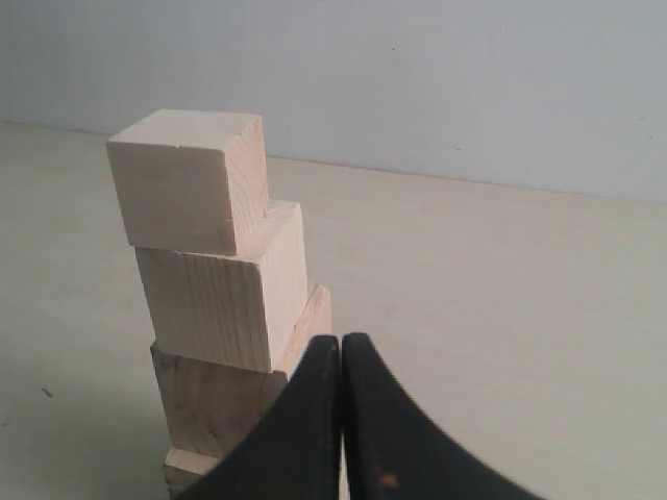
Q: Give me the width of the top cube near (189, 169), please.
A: The top cube near (189, 169): about 5.3 centimeters.
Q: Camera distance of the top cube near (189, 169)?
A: Looks like 16.1 centimeters.
